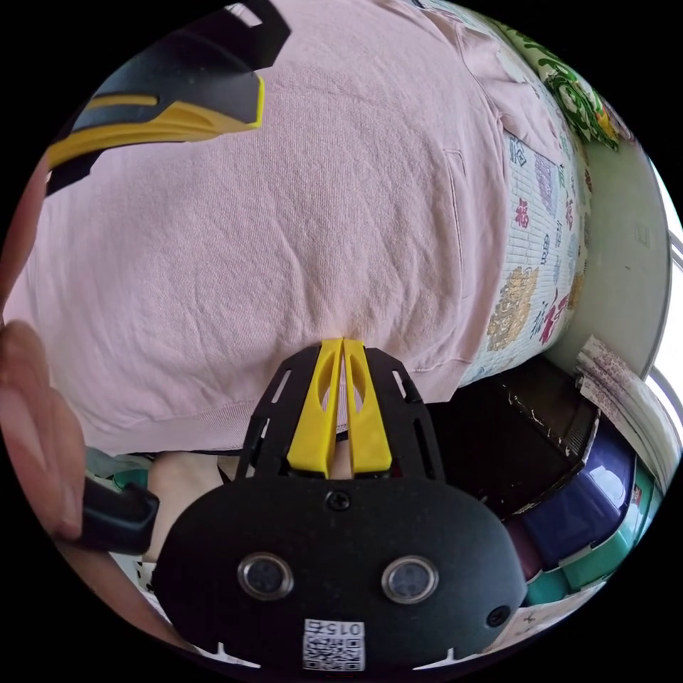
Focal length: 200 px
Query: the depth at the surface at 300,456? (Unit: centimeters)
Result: 6.1 centimeters
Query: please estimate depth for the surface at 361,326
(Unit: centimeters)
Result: 15.3 centimeters
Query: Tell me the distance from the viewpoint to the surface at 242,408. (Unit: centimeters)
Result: 15.7 centimeters
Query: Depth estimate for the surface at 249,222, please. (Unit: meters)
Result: 0.096 meters
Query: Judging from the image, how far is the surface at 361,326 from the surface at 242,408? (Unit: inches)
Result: 4.8 inches
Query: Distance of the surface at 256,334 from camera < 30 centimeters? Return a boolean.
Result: True
